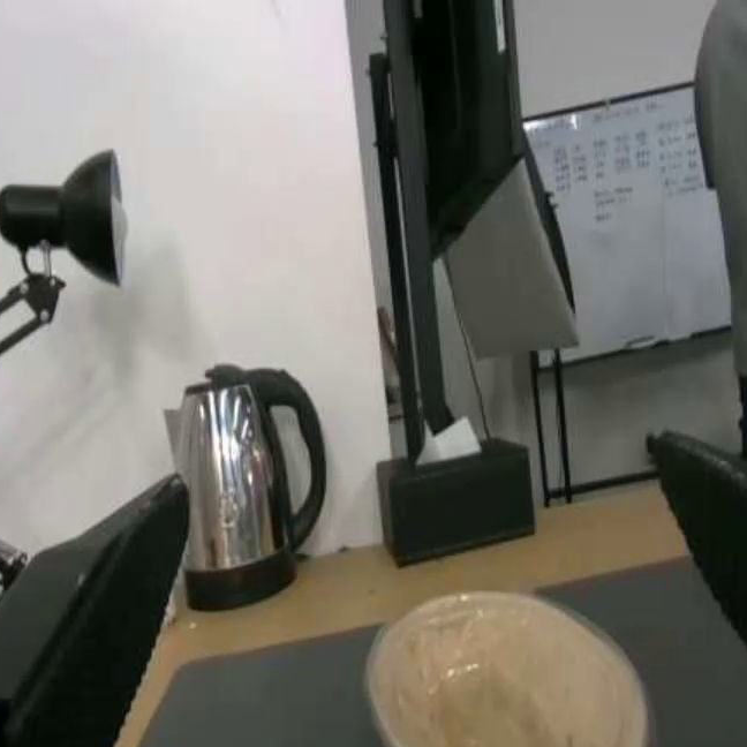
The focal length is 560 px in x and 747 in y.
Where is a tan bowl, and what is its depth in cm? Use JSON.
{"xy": [511, 710], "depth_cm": 37.7}
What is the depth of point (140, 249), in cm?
83.4
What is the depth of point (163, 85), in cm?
81.8
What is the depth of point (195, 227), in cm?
83.4
